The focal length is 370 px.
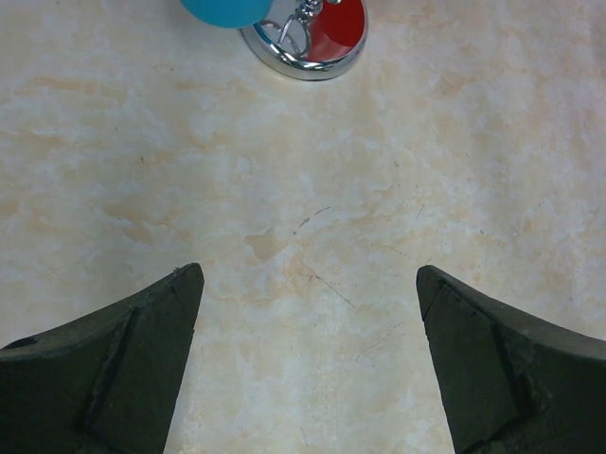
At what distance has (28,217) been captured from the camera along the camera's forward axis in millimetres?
294

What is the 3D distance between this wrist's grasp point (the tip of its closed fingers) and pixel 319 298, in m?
0.228

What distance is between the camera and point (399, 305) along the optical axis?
15.76 inches

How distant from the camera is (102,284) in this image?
307 millimetres

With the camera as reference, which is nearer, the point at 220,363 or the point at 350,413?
the point at 220,363

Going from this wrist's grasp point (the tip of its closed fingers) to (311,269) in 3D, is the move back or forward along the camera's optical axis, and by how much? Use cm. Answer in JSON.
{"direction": "forward", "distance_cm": 22.2}

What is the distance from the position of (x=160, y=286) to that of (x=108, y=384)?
41mm

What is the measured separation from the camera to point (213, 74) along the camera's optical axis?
0.359 metres

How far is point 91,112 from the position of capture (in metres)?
0.319

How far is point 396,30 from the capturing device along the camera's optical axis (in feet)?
1.450

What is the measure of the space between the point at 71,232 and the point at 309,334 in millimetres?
229

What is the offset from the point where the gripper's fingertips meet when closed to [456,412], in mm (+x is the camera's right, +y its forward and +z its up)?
(44, -40, -36)

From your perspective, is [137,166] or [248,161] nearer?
[137,166]

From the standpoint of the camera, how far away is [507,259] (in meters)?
0.460

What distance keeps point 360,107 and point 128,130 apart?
239 mm

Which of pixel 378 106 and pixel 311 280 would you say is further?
pixel 378 106

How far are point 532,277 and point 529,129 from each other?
202mm

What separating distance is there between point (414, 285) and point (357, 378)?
11.8cm

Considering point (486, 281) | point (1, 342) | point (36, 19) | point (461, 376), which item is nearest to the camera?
point (461, 376)

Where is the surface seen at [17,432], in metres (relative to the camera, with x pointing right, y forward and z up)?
(-0.048, 0.061, -0.034)

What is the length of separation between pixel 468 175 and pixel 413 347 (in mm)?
219

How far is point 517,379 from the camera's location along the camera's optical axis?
3.04 inches

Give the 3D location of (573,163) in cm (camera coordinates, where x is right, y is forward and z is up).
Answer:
(37.9, 52.2, 9.2)

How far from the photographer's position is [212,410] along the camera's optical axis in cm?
32.5

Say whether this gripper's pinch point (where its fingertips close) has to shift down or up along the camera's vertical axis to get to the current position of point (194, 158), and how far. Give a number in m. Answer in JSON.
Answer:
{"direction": "up", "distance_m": 0.084}

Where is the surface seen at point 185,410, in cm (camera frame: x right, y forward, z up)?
(-10.6, 31.8, -15.9)

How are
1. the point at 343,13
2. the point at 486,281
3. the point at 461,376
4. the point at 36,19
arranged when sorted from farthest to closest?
1. the point at 486,281
2. the point at 343,13
3. the point at 36,19
4. the point at 461,376
